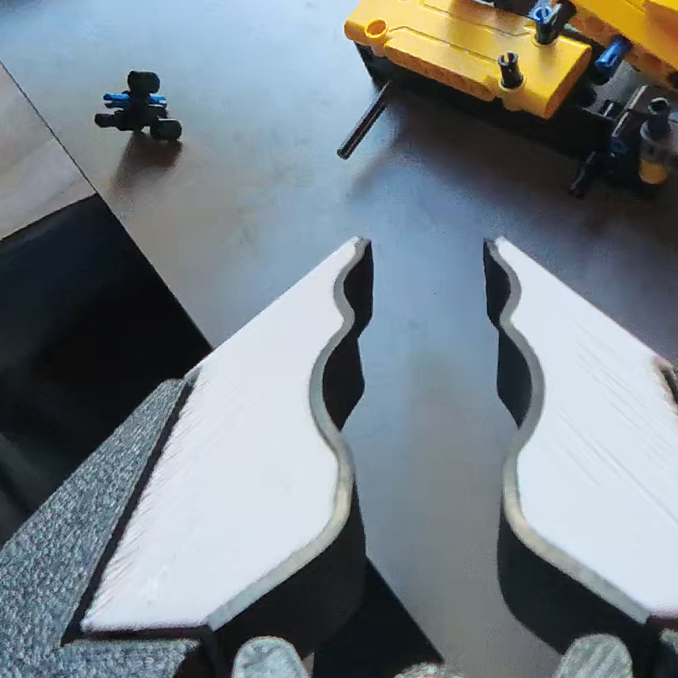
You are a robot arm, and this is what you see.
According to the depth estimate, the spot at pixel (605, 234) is 16.7 cm from the camera.
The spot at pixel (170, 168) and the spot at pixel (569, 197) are 14.0 cm apart.
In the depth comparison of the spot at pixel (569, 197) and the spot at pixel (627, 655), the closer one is the spot at pixel (627, 655).
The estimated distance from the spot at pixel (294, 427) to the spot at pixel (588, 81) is 13.2 cm.
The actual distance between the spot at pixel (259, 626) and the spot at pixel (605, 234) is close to 14.2 cm.
